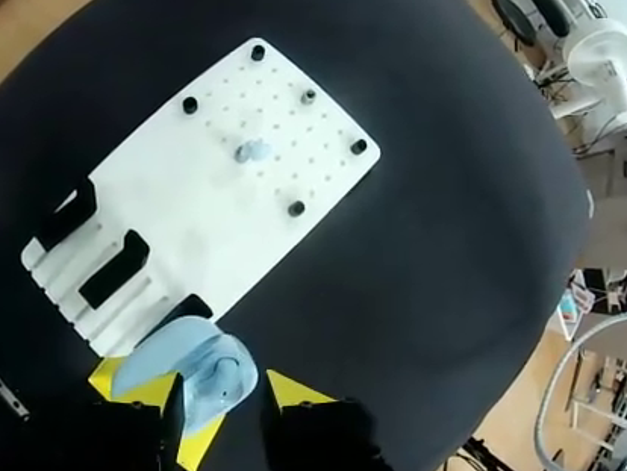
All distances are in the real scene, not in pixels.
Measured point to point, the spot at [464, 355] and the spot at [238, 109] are three hundred twenty-nine millimetres apart.
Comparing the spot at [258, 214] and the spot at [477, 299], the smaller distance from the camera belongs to the spot at [258, 214].
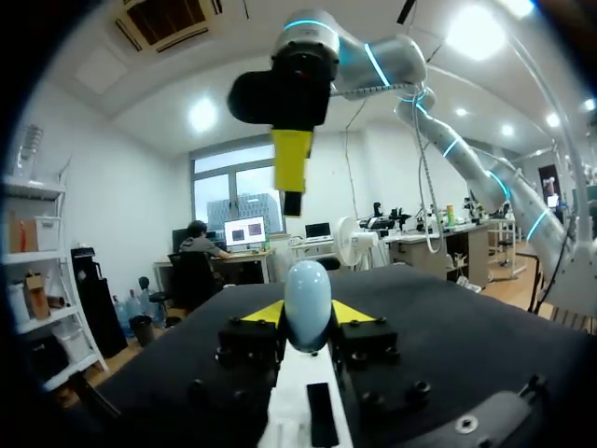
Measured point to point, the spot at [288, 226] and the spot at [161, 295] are one thousand nine hundred seventy-eight millimetres apart.
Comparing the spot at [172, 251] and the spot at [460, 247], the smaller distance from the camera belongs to the spot at [460, 247].
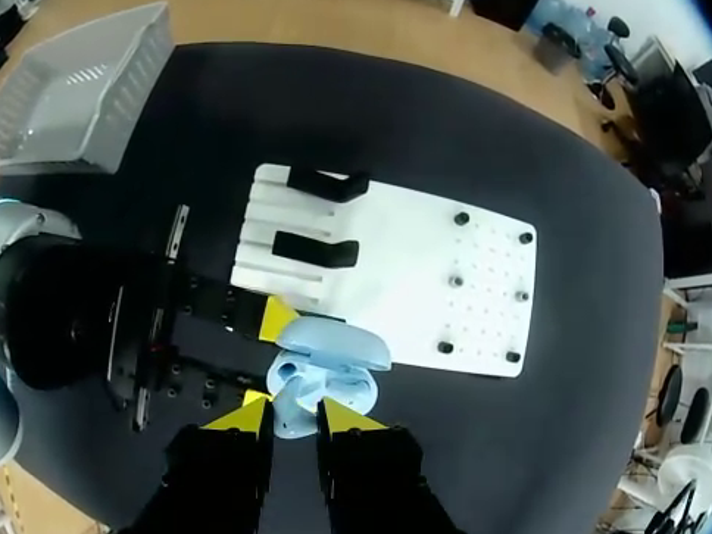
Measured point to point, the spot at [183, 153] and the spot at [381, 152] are two hundred four millimetres apart.
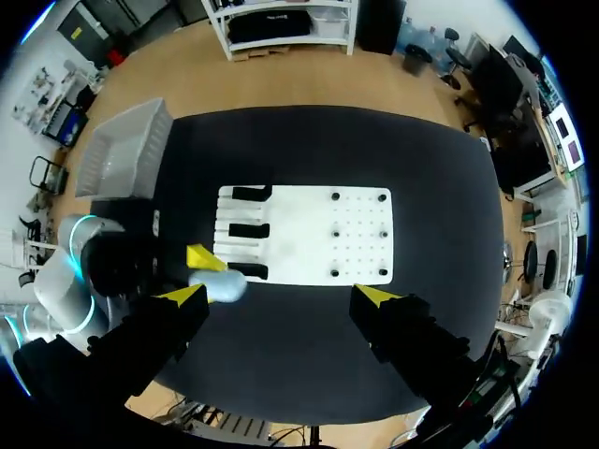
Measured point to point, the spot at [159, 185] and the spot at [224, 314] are two hundred ninety-six millimetres apart.
